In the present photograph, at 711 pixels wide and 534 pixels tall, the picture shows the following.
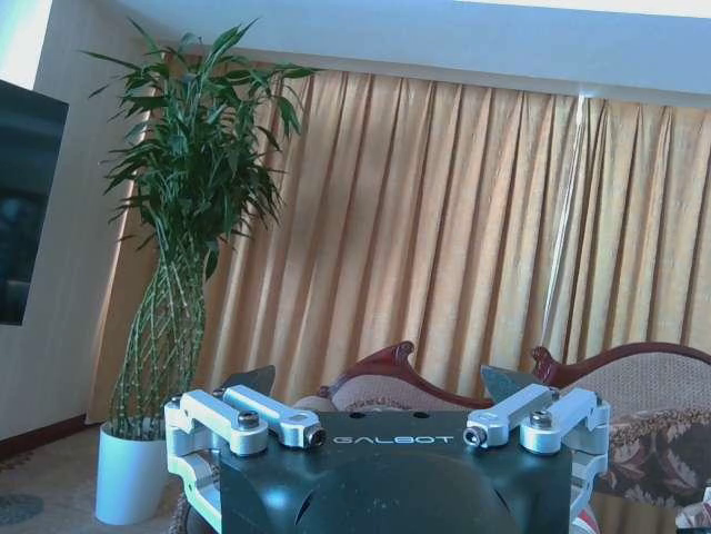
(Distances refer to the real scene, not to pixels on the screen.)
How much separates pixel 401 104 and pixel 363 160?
39.8 cm

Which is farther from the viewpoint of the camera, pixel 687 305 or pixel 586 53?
pixel 687 305

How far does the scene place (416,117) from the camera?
2527 mm

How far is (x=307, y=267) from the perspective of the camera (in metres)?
2.54

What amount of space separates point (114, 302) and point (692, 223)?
10.788ft

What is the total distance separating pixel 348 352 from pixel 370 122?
133.3 centimetres

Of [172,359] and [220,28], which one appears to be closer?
[172,359]

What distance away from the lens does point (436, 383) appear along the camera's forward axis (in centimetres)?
235.9

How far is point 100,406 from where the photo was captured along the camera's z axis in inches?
101.95

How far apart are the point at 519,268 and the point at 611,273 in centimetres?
49.8

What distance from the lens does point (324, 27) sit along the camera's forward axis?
2074 mm

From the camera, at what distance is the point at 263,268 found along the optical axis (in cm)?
256.3

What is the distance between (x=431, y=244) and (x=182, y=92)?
143.8 centimetres

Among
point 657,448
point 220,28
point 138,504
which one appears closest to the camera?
point 657,448

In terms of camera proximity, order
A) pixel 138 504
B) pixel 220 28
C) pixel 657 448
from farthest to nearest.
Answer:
pixel 220 28, pixel 138 504, pixel 657 448

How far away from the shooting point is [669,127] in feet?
7.82

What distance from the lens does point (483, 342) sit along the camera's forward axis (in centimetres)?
238.1

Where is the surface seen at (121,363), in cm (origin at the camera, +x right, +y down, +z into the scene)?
(-137.9, 53.1, 255.1)

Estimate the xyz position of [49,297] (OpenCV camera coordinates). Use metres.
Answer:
(-1.572, 0.128, 2.219)

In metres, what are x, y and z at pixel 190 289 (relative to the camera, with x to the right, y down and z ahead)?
(-0.725, 0.075, 1.903)

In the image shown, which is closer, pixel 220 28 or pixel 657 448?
pixel 657 448

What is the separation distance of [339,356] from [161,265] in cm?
109.0

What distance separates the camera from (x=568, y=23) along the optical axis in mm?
1748
